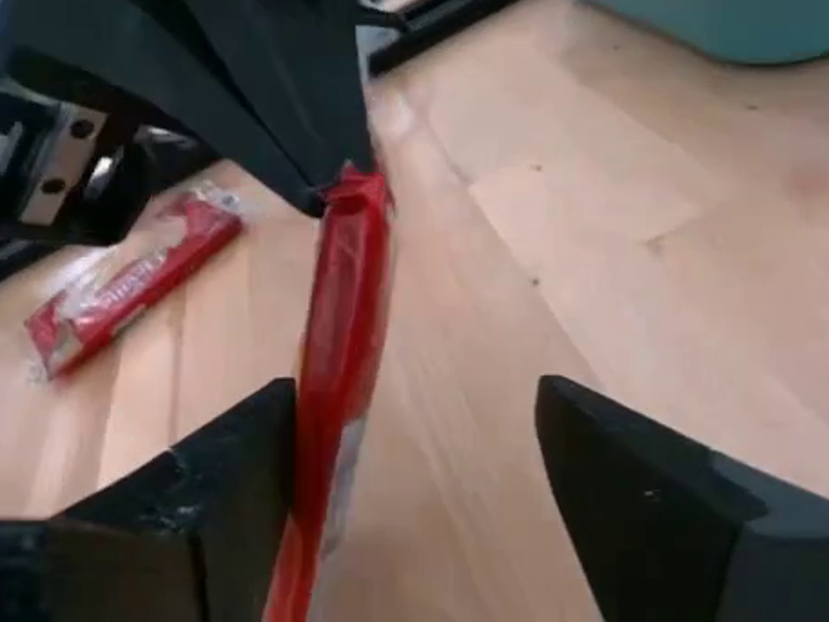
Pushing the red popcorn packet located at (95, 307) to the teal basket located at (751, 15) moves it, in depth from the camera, closer
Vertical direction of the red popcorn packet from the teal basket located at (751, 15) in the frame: down
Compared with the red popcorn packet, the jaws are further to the right in the image.
